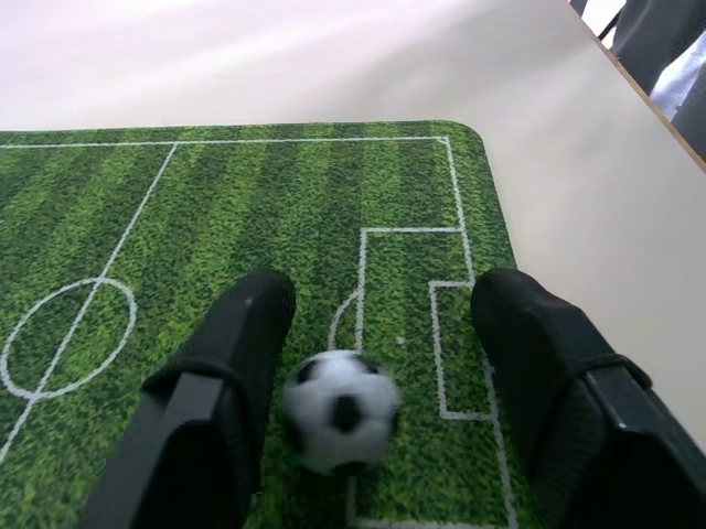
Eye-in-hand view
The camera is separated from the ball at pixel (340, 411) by 7.4 centimetres.
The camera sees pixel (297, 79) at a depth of 21.0 centimetres.
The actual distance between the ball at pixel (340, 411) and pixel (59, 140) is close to 18.8 centimetres.
